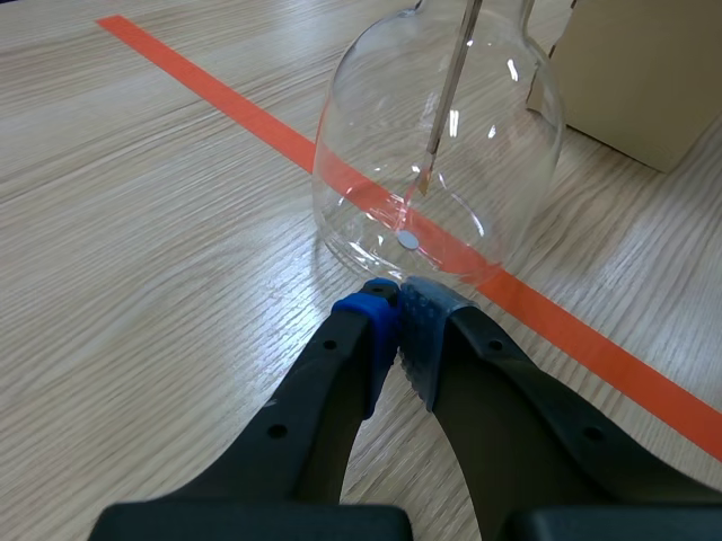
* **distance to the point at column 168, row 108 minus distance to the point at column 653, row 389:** 87 millimeters
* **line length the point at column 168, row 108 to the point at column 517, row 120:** 210 millimeters
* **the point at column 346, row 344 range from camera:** 107 millimeters
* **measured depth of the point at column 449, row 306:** 123 millimeters
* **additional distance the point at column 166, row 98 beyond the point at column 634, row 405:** 98 millimeters
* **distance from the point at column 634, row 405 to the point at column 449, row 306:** 103 millimeters
